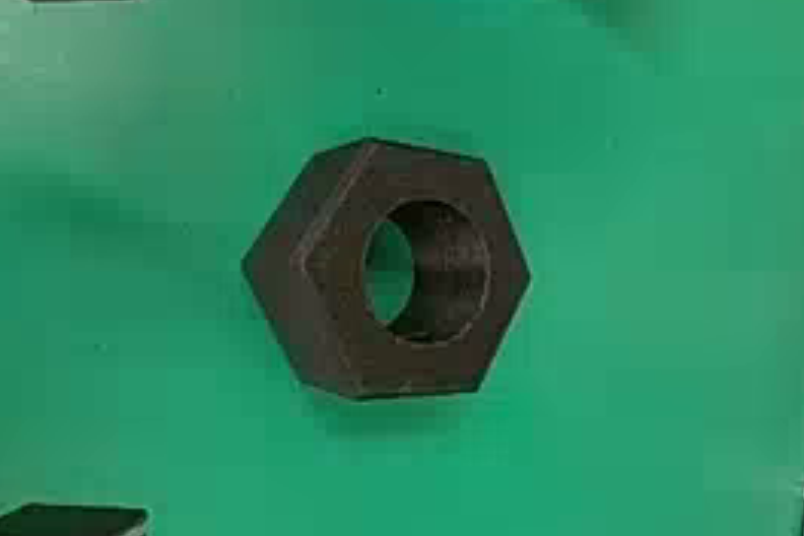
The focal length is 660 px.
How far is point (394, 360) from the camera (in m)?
0.215
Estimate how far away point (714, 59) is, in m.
0.416
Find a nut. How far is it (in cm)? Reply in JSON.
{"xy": [336, 293], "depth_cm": 20.2}
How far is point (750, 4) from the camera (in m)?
0.442
